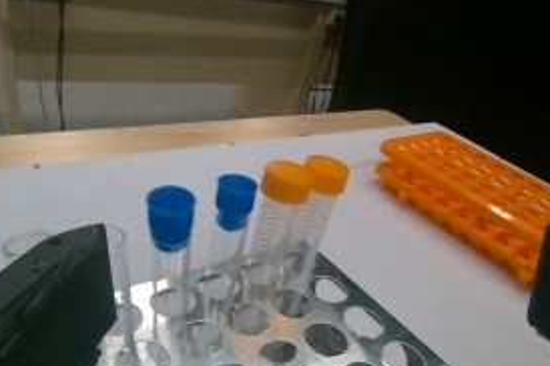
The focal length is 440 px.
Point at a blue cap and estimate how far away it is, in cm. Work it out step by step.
Pixel: (169, 200)
Endpoints: (170, 186), (170, 250)
Size in the image = 250 - 186 = 64 px
Physical size ≈ 2.2 cm
Distance = focal length × physical size / size in the image = 440 × 2.2 / 64 = 15.1 cm
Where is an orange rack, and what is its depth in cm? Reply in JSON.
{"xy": [488, 202], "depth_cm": 39.4}
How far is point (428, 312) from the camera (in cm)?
32.7
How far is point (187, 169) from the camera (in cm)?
42.2
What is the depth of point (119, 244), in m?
0.144
